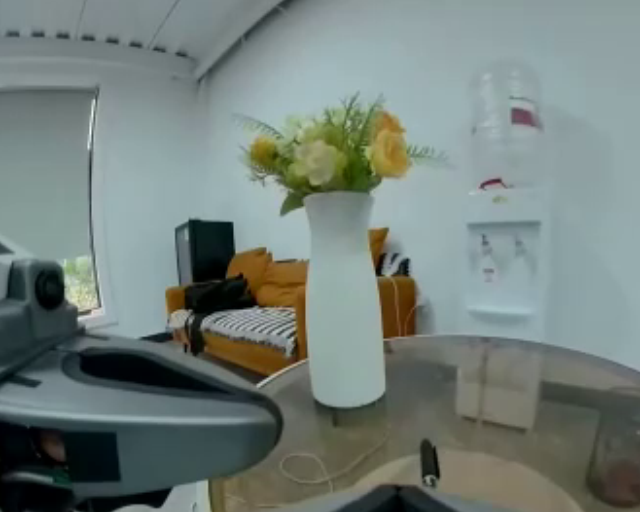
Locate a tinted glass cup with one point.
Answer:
(629, 446)

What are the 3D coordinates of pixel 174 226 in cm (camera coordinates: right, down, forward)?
(-147.7, -33.5, 306.0)

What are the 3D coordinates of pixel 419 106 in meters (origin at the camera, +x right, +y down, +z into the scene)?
(0.460, -0.786, 1.435)

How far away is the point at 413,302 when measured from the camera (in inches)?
54.26

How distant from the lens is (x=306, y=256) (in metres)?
2.065

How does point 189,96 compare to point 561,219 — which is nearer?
point 561,219

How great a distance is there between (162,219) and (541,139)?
3.145 m

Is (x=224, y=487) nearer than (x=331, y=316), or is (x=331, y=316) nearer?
(x=224, y=487)

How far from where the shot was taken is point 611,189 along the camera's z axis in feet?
2.586

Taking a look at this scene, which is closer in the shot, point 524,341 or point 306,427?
point 306,427

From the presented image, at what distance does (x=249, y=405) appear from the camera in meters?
0.104

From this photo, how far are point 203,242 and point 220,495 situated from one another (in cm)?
258.0

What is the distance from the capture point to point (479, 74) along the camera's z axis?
96.5cm

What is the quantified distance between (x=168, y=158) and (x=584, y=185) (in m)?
3.438

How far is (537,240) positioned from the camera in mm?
768

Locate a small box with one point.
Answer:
(500, 384)

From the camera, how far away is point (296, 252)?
7.021 ft

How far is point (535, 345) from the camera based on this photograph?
44.7 centimetres

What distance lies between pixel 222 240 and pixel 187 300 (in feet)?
3.166
